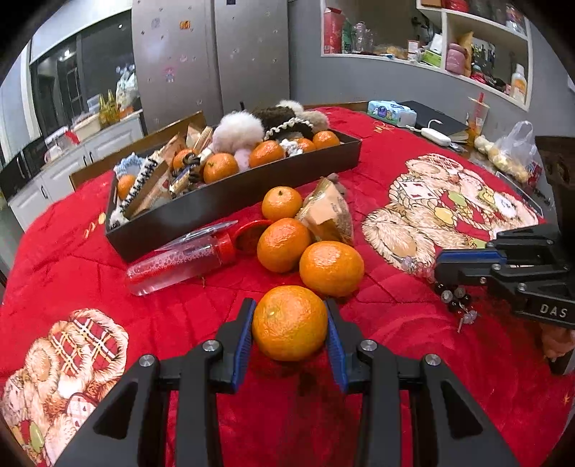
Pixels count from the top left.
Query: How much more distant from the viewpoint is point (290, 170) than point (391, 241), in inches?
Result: 1.8 inches
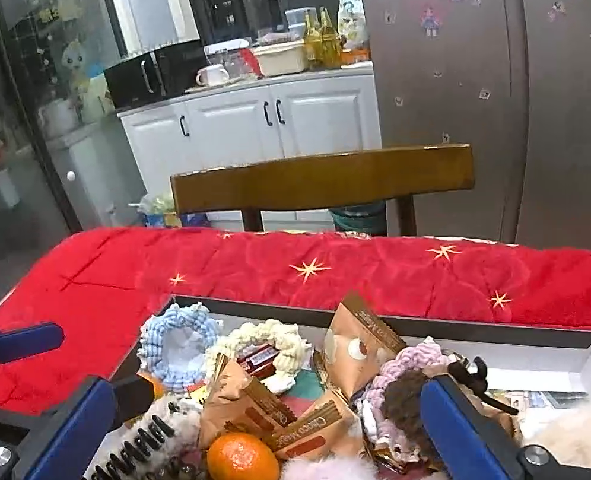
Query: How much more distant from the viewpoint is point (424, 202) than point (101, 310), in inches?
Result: 30.3 inches
